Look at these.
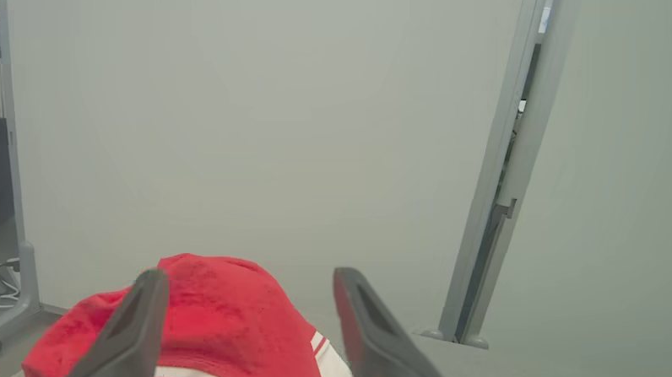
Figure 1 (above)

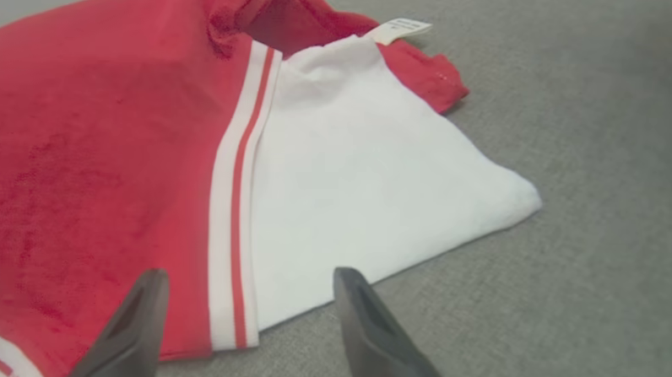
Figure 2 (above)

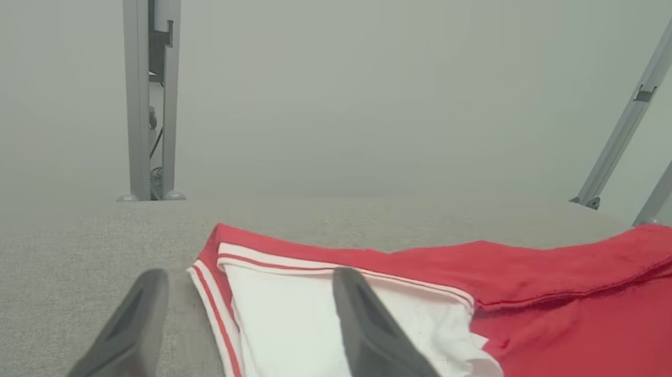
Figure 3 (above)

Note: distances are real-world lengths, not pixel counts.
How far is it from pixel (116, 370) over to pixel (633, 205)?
121.7 cm
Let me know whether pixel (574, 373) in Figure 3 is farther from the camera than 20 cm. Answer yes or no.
yes
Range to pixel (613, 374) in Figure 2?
12.5 cm
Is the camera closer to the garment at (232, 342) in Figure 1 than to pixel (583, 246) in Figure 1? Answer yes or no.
yes
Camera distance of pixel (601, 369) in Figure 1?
75.5 cm
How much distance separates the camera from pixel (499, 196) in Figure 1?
74.9 cm
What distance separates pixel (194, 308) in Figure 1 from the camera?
26.9 cm
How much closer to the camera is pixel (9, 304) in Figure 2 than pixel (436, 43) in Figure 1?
59.3 cm
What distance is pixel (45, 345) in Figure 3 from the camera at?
17.8 cm
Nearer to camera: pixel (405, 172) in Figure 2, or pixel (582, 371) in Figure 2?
pixel (582, 371) in Figure 2
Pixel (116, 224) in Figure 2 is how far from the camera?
14.4 cm
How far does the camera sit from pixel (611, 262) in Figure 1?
73.5 cm
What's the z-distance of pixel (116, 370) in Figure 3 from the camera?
6.5 cm
